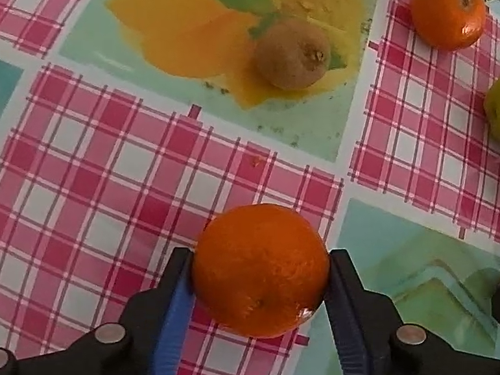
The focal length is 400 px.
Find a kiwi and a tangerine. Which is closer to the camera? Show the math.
Kiwi: at (293, 52), depth: about 12.9 cm
Tangerine: at (261, 259), depth: about 9.8 cm
Compare the depths: 9.8 < 12.9
Closer: tangerine
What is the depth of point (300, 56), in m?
0.13
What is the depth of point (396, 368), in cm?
6.8
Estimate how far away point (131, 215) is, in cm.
12.8
